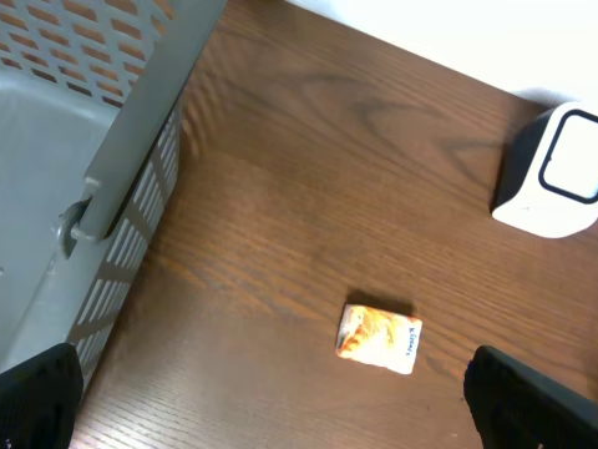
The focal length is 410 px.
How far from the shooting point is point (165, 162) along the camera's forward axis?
29.3 cm

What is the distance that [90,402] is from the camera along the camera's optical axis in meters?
0.37

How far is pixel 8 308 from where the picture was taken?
0.35m

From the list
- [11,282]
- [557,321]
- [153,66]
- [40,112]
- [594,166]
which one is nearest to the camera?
[153,66]

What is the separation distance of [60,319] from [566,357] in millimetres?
513

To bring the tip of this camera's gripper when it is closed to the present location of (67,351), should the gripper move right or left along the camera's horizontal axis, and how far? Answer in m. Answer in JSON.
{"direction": "left", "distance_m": 0.048}

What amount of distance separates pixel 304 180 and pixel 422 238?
0.15m

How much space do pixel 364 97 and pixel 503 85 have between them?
18.0 cm

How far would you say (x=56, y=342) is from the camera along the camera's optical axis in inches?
5.35

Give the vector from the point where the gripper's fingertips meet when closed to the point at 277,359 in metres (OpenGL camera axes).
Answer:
(-0.015, -0.103, -0.313)

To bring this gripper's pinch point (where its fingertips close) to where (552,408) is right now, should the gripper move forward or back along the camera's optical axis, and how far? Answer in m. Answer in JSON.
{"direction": "back", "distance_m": 0.023}

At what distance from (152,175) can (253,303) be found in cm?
20.0

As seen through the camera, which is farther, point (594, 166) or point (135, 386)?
point (594, 166)

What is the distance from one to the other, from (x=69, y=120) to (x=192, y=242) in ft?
0.58

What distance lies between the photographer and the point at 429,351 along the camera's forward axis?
0.44 metres

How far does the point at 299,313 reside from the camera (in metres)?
0.42

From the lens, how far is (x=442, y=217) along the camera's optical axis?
0.47 metres

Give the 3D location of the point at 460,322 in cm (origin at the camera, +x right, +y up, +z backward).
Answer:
(17.4, -10.6, -45.0)

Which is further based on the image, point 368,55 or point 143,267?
point 368,55

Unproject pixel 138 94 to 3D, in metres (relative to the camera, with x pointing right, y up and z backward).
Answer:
(-0.063, 0.051, -0.155)

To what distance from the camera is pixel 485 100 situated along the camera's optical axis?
0.52 metres

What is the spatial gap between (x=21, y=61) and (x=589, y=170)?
1.855ft

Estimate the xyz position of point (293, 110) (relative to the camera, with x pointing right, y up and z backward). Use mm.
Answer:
(-8, 131, -467)

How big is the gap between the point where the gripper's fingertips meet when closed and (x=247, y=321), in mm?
325

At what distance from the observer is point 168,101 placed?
6.14 inches

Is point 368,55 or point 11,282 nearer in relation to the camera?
point 11,282

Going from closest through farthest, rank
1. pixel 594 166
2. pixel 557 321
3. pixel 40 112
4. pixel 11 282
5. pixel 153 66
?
pixel 153 66
pixel 11 282
pixel 40 112
pixel 594 166
pixel 557 321
